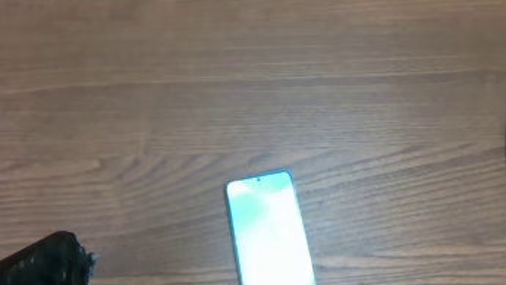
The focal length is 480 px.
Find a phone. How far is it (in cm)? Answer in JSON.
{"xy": [273, 253], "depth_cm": 50.8}
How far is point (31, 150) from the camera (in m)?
0.512
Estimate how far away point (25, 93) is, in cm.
53.3
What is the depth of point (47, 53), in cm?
55.5
